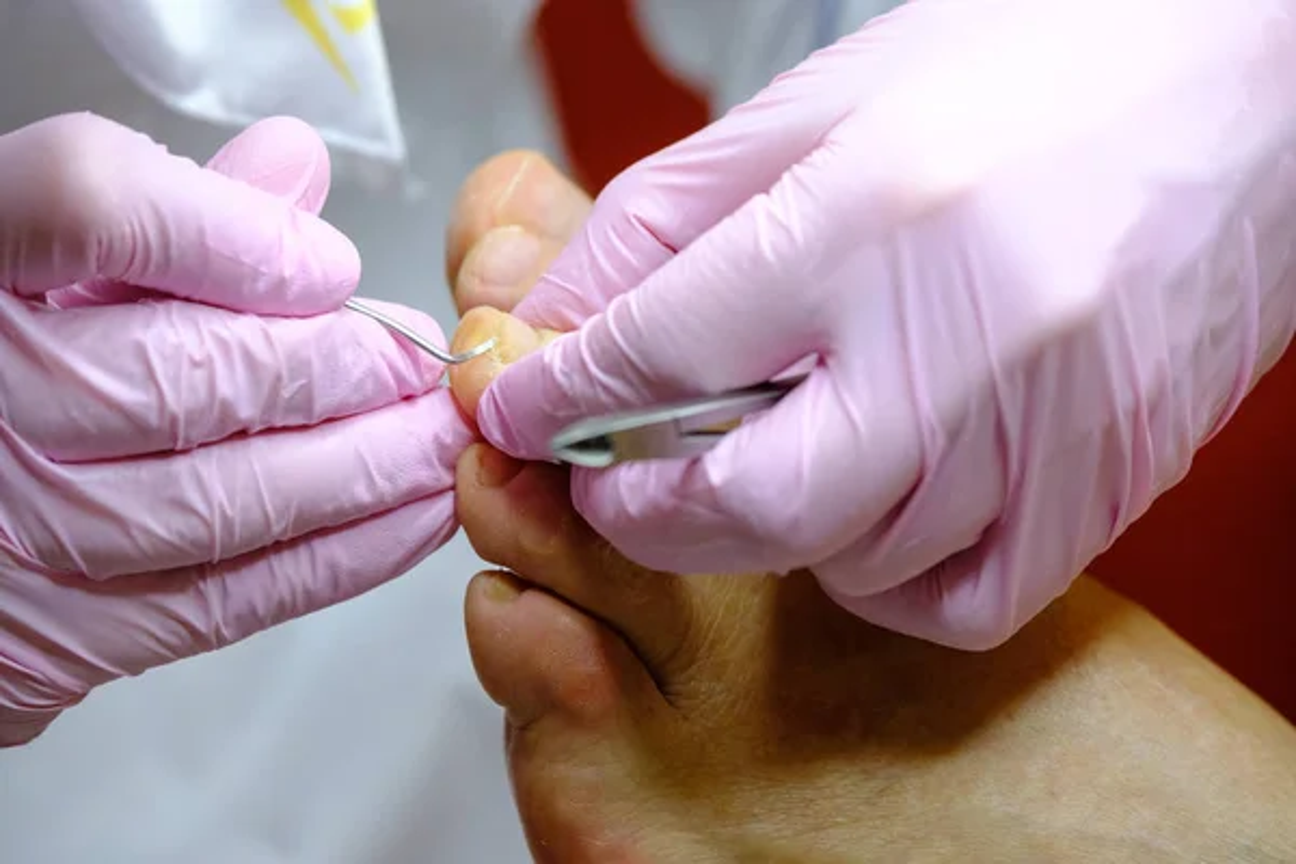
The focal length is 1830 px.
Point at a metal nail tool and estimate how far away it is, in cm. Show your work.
Position in the image: (664, 428)
Opposite edges: (554, 454), (804, 379)
Size in pixels = √((804 − 554)² + (454 − 379)²) = 261 px
Actual size ≈ 4.1 cm
Distance = focal length × actual size / size in pixels = 1830 × 4.1 / 261 = 28.7 cm
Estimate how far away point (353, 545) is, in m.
0.33
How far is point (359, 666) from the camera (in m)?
0.42
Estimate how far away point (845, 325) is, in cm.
28.6
